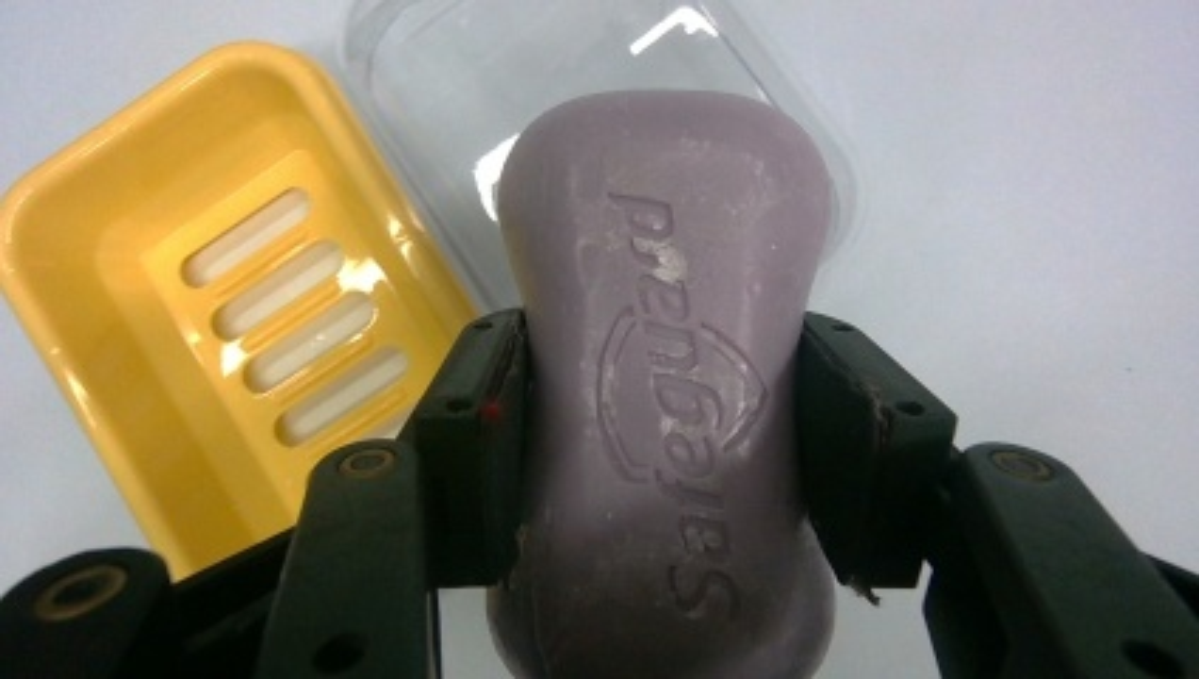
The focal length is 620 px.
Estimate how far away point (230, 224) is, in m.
0.169
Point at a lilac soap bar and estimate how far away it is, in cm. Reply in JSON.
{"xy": [665, 383], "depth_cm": 7.6}
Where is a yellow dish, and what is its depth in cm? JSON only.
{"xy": [156, 267], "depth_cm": 16.9}
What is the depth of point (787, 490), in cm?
7.9
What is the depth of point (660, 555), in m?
0.072
